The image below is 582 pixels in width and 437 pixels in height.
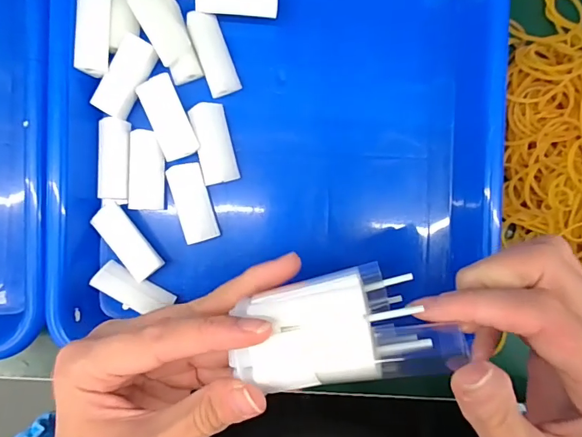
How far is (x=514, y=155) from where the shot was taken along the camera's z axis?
0.831ft

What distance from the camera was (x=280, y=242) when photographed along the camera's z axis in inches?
10.35

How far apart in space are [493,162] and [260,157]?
0.439 ft

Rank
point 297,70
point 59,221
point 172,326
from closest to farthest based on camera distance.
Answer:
1. point 172,326
2. point 59,221
3. point 297,70

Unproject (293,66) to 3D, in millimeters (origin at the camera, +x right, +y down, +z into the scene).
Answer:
(1, -91, 257)

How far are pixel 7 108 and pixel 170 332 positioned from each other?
193mm

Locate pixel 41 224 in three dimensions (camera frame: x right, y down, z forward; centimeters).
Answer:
(-13.6, 0.3, 23.3)

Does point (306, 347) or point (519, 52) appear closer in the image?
point (306, 347)

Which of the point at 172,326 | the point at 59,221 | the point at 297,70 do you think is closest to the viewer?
the point at 172,326

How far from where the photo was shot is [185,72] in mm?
245

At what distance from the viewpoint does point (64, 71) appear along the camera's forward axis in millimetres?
231

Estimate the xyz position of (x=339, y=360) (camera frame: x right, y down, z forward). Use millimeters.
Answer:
(18, 52, 158)

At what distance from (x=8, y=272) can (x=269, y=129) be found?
18.3 cm

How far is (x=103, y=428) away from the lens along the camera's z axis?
164 millimetres

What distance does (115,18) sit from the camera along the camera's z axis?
23.8cm

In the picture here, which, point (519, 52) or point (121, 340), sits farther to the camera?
point (519, 52)

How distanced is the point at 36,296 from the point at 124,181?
0.078m

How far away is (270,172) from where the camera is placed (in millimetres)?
260

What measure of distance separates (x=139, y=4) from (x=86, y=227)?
12.7cm

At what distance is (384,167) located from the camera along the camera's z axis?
0.863 feet

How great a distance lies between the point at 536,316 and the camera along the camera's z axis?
0.476 feet

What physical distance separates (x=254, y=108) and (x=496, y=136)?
139 mm

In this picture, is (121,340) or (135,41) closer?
(121,340)
